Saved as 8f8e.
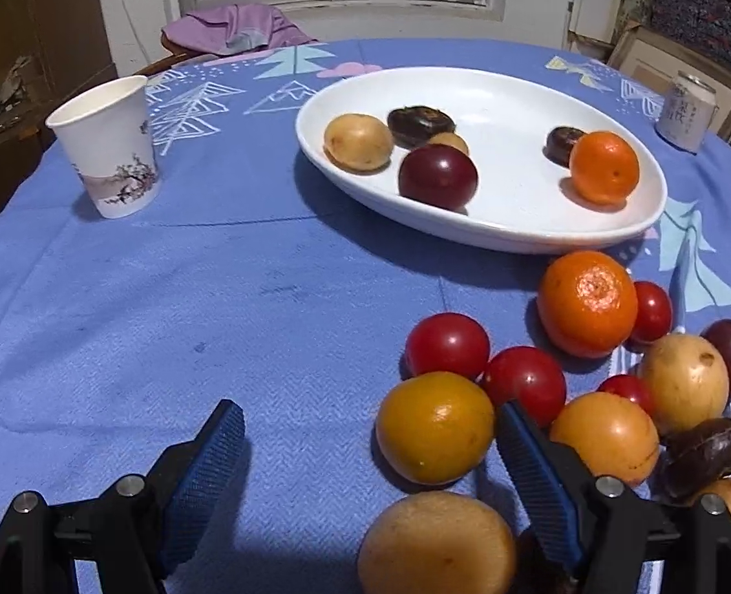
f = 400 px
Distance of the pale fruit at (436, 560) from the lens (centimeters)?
about 8.3 cm

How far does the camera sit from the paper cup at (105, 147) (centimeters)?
about 19.2 cm

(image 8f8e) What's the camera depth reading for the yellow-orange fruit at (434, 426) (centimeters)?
about 10.7 cm

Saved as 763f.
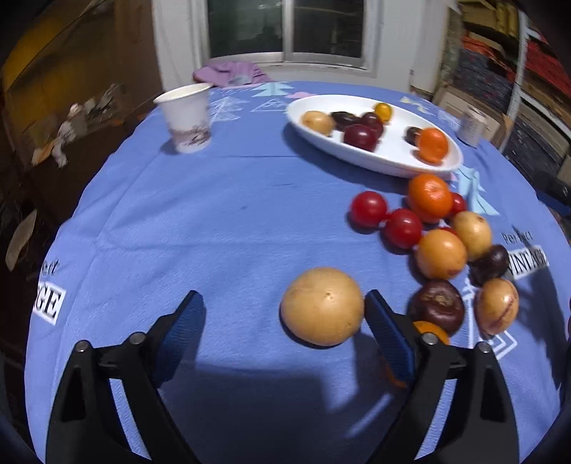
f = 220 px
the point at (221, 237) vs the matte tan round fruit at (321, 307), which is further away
the point at (221, 237)

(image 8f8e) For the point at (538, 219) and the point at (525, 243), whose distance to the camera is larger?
the point at (538, 219)

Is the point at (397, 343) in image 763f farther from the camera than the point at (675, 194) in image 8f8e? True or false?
false

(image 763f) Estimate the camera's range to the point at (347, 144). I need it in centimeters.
about 20.5 cm

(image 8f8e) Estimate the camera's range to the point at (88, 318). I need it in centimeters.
about 17.0 cm

